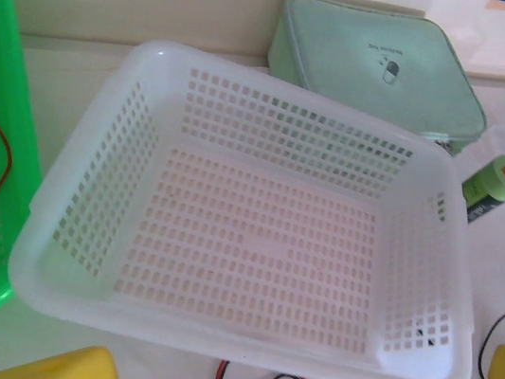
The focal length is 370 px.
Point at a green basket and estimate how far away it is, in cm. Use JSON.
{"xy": [11, 109], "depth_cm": 28.9}
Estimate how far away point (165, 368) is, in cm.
32.4
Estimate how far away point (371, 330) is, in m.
0.394
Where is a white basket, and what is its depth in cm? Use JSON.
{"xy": [224, 213], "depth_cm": 39.9}
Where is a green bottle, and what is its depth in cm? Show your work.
Location: (501, 179)
Opposite edges: (480, 170), (502, 203)
Span in pixels = sqrt((502 - 480)^2 + (203 - 170)^2) = 40 px
Actual span: about 4.7 cm
Distance from the camera = focal length * actual span / span in pixels = 370 * 4.7 / 40 = 43.5 cm
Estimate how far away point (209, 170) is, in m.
0.417
